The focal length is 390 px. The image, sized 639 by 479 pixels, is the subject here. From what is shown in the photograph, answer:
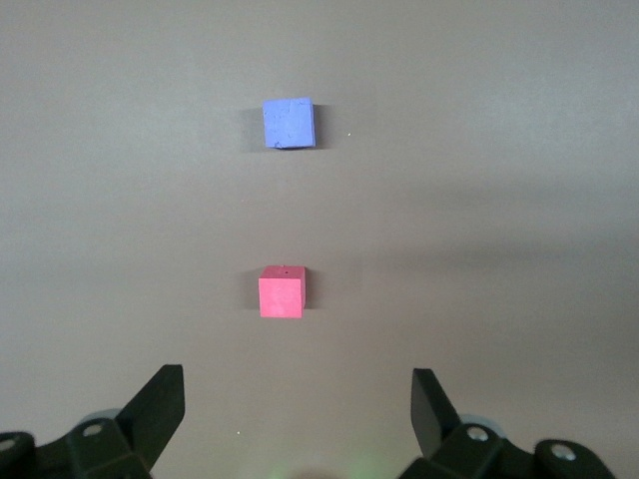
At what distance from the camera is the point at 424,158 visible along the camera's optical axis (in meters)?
0.551

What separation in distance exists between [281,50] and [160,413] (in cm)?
51.1

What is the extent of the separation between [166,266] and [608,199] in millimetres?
667

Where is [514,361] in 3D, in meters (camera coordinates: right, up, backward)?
(0.308, -0.189, -0.616)

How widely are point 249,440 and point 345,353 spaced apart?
0.240 meters

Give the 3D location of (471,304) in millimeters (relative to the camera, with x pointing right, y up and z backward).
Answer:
(231, -95, -598)

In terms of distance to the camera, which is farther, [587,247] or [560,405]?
[560,405]

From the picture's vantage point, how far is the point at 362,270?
1.946 ft

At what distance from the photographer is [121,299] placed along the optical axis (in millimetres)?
622

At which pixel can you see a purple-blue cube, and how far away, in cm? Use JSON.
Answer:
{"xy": [291, 124], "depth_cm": 49.0}

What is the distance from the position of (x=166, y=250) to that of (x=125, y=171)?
0.435 ft

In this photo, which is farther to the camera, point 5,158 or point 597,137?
point 5,158

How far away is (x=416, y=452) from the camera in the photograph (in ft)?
2.177

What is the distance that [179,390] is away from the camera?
0.148 metres

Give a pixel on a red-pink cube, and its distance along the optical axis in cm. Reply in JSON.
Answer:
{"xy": [282, 291], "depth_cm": 54.4}

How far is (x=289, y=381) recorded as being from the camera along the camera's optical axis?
64.3 centimetres

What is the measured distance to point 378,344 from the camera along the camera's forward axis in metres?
0.620

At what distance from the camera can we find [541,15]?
50.3 cm

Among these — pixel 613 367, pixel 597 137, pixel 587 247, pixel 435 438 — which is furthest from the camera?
pixel 613 367
